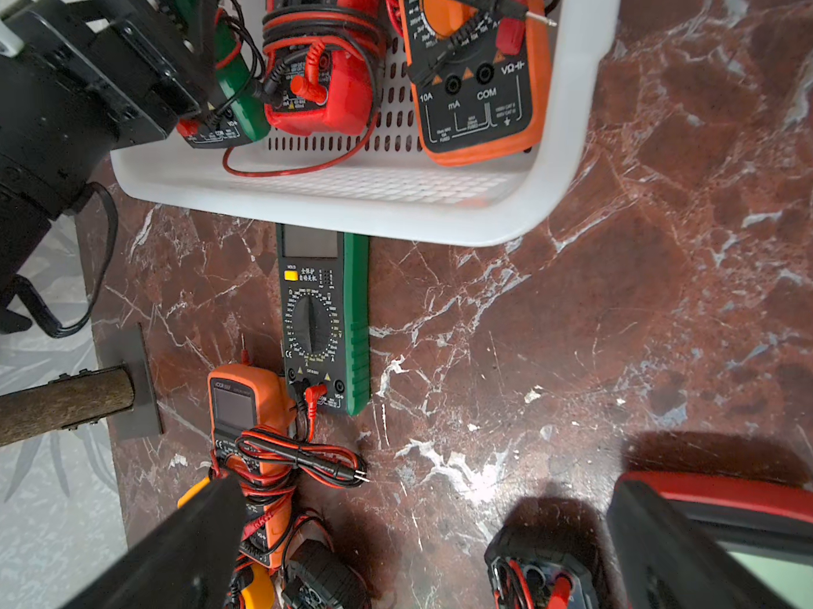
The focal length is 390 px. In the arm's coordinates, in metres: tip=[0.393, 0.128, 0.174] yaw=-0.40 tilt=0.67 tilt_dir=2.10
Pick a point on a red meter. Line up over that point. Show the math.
Red meter: pixel (754, 525)
Where the gripper would land: (573, 343)
Gap right in the image ≈ 0.083 m
Gap up in the image ≈ -0.060 m
Image right, in the arm's axes = (cos(yaw), sin(yaw)) = (cos(-0.40), sin(-0.40)) = (0.921, -0.389)
Image up, in the arm's axes = (-sin(yaw), cos(yaw)) = (0.389, 0.921)
Move = gap right × image right + gap up × image up = 0.083 × (0.921, -0.389) + (-0.060) × (0.389, 0.921) = (0.053, -0.088) m
Target = tip + move = (0.393, 0.128) + (0.053, -0.088) = (0.446, 0.040) m
Length of the move = √(0.053² + (-0.088)²) = 0.103 m
Lined up before the move (within 0.02 m)? 0.103 ≥ 0.02, so no
